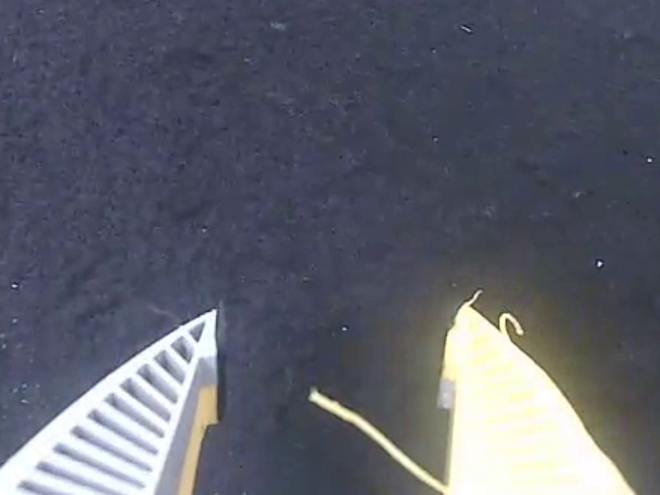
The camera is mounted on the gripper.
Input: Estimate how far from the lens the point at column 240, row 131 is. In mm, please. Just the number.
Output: 214
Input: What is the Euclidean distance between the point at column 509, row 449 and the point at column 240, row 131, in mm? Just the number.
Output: 143
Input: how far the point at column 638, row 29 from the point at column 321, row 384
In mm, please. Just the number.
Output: 180
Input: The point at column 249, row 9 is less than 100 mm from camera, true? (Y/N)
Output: N.
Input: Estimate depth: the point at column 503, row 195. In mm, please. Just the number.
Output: 217
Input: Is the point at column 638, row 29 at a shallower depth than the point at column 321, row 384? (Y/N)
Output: N.
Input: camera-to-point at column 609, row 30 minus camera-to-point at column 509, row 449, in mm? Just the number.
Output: 156
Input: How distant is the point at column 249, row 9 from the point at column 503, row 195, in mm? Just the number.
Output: 110
